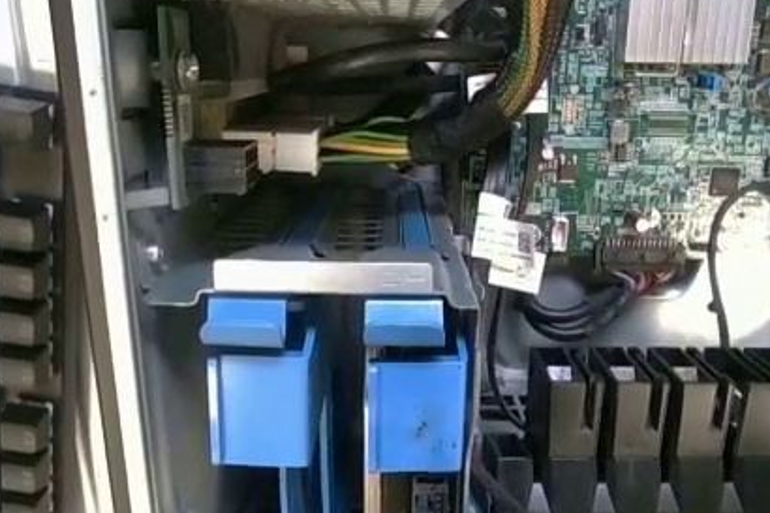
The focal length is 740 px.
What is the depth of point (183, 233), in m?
0.176
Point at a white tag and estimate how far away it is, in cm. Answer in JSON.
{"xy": [513, 275], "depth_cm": 23.4}
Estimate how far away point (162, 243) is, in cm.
16.5
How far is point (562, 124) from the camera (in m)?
0.276
